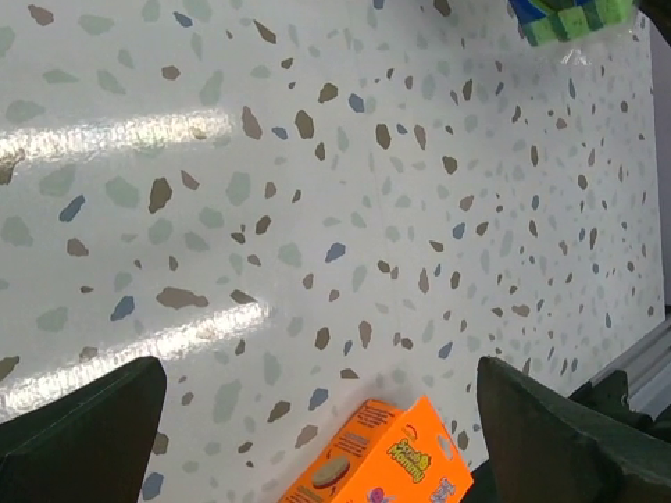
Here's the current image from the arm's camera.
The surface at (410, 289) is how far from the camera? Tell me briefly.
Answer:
Estimated at 16.9 inches.
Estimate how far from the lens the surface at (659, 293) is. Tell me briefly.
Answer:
28.8 inches from the camera.
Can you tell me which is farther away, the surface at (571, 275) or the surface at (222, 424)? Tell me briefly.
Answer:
The surface at (571, 275), by depth.
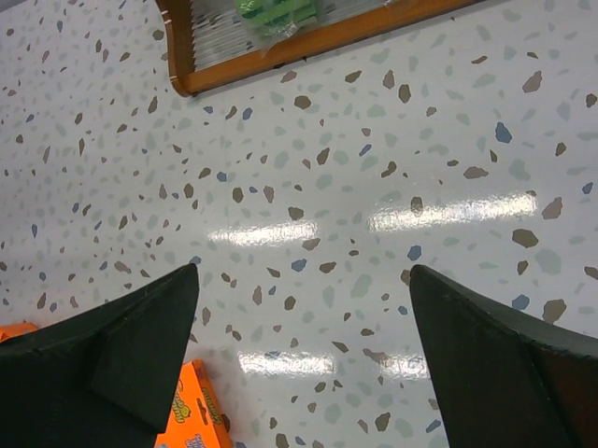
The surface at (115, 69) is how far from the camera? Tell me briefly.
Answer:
Estimated at 20.7 inches.
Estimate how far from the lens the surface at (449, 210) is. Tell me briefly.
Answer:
13.8 inches from the camera.
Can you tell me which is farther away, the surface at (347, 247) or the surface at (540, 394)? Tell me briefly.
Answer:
The surface at (347, 247), by depth.
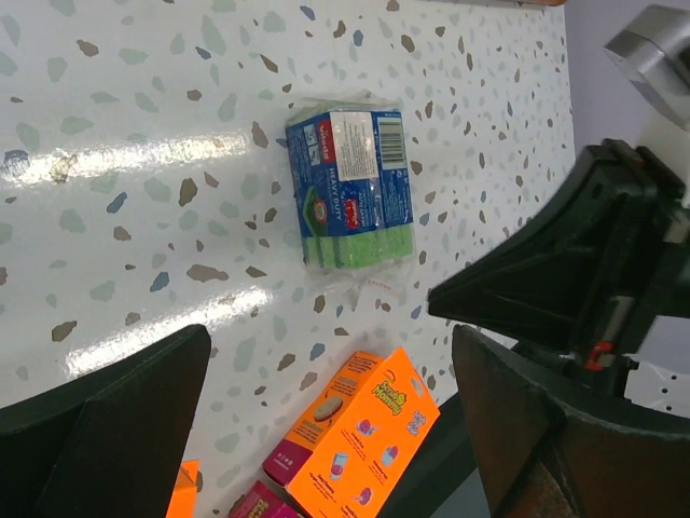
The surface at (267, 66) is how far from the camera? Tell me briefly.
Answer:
Estimated at 13.0 inches.
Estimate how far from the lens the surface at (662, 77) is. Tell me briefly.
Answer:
6.1 inches from the camera.
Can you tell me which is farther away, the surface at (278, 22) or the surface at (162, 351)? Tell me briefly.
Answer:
The surface at (278, 22), by depth.
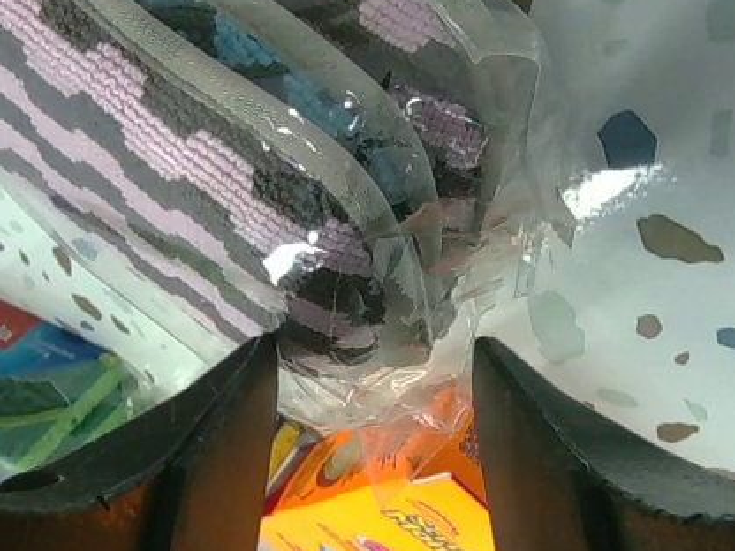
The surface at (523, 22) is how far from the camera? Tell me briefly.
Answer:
Estimated at 5.1 inches.
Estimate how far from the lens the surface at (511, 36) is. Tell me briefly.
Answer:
4.8 inches from the camera.
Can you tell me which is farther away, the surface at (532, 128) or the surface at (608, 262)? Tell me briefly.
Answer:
The surface at (608, 262), by depth.
